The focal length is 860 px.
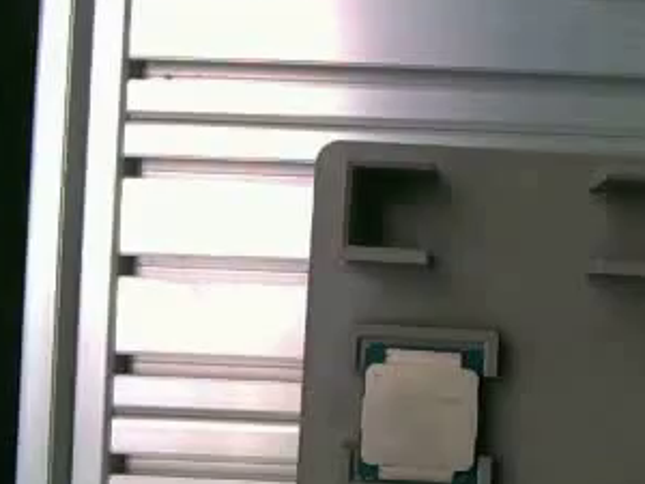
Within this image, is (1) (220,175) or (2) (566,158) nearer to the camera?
(2) (566,158)

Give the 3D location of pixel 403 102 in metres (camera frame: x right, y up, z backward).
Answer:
(0.033, 0.057, -0.346)

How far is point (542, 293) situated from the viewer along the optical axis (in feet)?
1.073

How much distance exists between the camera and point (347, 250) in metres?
0.299

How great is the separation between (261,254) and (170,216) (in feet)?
0.132

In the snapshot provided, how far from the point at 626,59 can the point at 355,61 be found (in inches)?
4.33

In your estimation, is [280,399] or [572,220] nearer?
[572,220]

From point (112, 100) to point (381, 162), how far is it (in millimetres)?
125

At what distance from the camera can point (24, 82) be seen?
1263 mm

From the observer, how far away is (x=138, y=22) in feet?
1.191

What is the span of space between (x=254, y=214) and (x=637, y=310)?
15.8 centimetres

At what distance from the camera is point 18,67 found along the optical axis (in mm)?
1265

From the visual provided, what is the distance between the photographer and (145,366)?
0.360 m

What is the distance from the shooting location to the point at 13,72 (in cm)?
126.6

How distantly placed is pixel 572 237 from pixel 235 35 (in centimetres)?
15.9

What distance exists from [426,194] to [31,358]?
0.173 m

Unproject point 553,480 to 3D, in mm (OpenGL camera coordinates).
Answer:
(90, -93, -324)

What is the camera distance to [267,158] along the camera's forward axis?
354 mm

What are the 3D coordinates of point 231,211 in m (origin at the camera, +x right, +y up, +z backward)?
(-0.036, 0.012, -0.355)

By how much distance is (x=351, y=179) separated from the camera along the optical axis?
0.992ft

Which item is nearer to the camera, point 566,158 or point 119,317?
point 566,158
